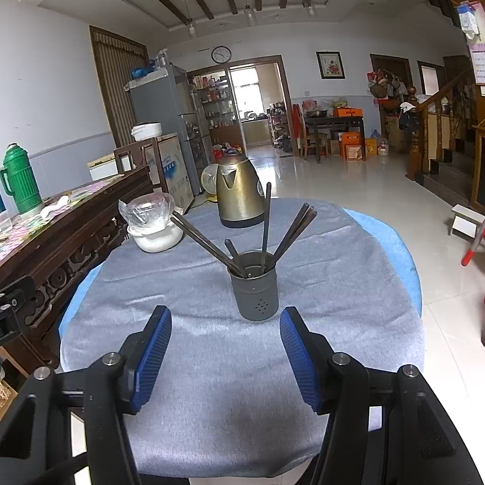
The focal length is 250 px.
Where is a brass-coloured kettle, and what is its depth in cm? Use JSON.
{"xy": [238, 198], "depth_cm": 71.6}
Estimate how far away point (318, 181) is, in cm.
282.3
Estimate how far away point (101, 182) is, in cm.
100.5
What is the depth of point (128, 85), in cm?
253.7
